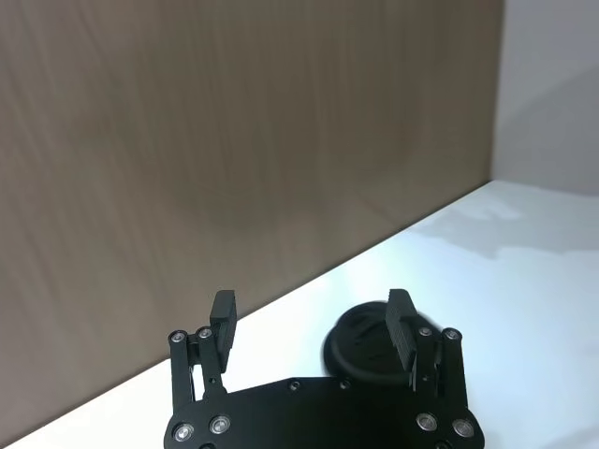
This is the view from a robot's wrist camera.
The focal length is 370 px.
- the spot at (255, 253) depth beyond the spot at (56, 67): 169 mm.
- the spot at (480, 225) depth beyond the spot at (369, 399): 472 mm.
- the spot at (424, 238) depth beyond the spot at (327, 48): 152 mm.
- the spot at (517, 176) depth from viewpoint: 728 mm.
